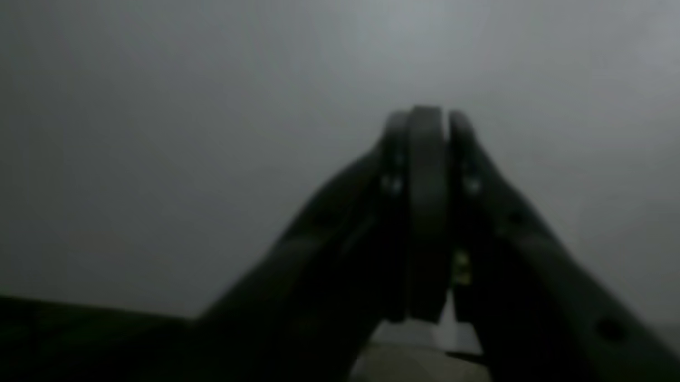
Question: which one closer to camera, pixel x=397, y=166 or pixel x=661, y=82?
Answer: Pixel x=397, y=166

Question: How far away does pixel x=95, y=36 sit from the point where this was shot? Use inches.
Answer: About 8.3 in

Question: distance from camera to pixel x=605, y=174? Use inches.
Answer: About 5.4 in

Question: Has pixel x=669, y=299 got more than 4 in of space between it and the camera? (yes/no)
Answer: Yes

